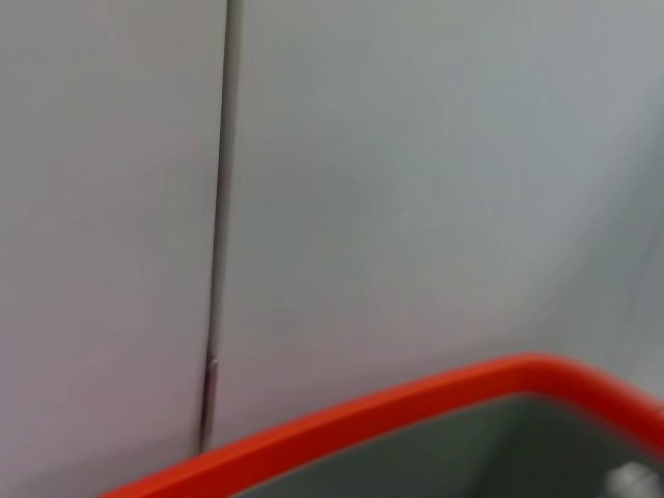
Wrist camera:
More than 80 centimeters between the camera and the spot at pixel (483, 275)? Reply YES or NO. NO
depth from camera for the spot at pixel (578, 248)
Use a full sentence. The picture puts the spot at pixel (578, 248) at a depth of 45.6 centimeters.
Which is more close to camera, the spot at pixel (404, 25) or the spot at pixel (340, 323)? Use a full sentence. Between the spot at pixel (404, 25) and the spot at pixel (340, 323), the one that comes first in depth is the spot at pixel (404, 25).
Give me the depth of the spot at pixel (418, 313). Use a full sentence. The scene depth at the spot at pixel (418, 313) is 38.6 centimeters.
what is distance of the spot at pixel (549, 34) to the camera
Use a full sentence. Seen from the camera, the spot at pixel (549, 34) lies at a depth of 35.1 centimeters.
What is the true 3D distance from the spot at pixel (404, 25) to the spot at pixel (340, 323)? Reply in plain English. Straight-line distance, the spot at pixel (404, 25) to the spot at pixel (340, 323): 15.8 centimeters.
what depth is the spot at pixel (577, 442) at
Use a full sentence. The picture puts the spot at pixel (577, 442) at a depth of 38.7 centimeters.
